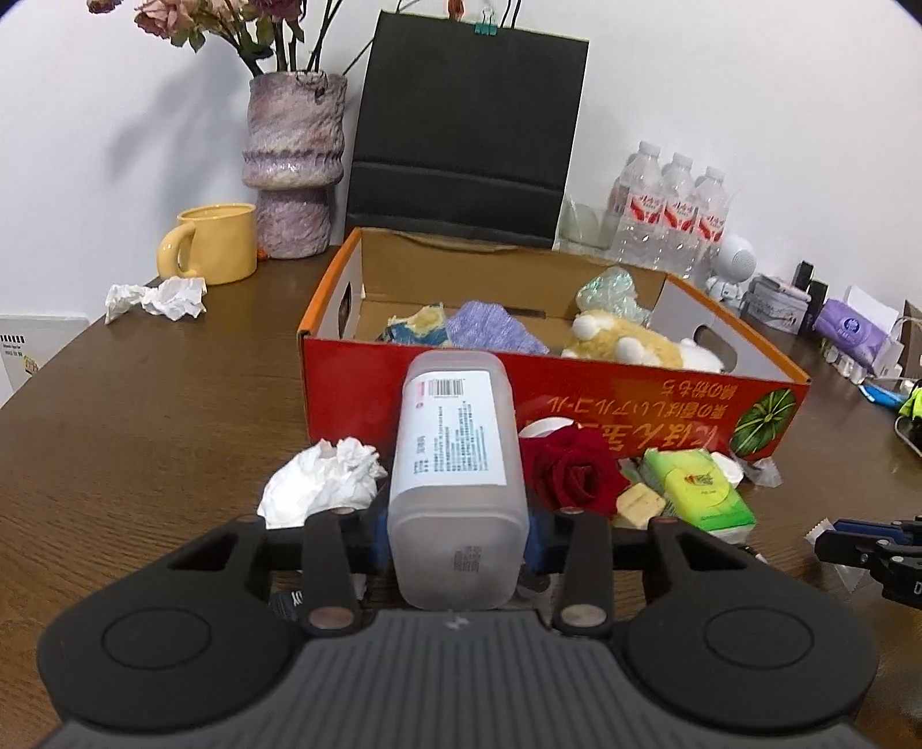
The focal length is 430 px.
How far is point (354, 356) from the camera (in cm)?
18.3
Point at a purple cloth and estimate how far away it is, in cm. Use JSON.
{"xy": [478, 326], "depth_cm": 33.4}
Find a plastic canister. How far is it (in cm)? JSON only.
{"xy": [459, 508], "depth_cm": 11.0}
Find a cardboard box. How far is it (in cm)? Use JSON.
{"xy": [382, 274], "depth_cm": 39.1}
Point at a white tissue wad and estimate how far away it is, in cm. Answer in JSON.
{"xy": [324, 477], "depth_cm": 15.2}
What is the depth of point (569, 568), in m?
0.075
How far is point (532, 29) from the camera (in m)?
0.445
